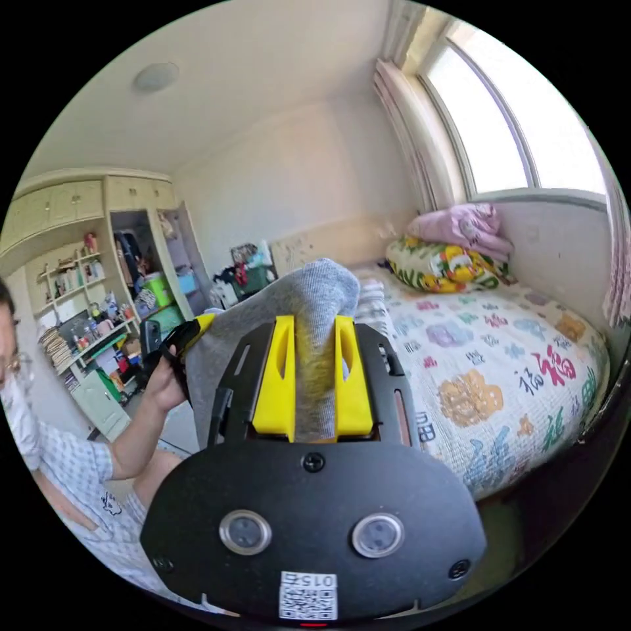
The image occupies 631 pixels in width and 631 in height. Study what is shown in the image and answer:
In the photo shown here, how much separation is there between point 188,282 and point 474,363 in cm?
486.2

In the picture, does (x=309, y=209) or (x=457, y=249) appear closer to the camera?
(x=457, y=249)

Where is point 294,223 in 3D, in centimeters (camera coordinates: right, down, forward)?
(-45.0, -178.7, 317.2)

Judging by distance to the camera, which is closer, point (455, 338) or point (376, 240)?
point (455, 338)

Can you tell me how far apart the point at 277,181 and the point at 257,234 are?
110.1cm

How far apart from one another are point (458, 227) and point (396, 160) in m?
2.435

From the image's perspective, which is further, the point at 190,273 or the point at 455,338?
the point at 190,273

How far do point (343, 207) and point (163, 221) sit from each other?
3.803m

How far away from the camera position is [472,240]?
3.774 ft

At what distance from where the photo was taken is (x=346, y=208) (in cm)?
295.4

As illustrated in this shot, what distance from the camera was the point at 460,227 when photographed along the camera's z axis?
46.05 inches

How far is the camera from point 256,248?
340.0 cm

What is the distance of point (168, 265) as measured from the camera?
2.888 m

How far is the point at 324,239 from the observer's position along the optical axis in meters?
3.243

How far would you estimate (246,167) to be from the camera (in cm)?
270.8

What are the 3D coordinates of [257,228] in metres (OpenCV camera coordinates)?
(-1.188, -1.782, 3.255)

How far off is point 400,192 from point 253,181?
274.3 centimetres

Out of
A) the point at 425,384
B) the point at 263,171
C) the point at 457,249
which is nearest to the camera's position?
the point at 425,384

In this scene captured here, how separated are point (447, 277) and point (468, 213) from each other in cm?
60.7

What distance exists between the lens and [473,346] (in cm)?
74.3

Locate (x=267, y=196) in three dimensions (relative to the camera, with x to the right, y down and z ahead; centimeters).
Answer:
(-96.0, -230.9, 296.9)

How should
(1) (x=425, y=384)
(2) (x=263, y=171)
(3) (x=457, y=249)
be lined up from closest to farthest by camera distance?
(1) (x=425, y=384)
(3) (x=457, y=249)
(2) (x=263, y=171)

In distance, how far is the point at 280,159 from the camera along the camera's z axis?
2.633 metres
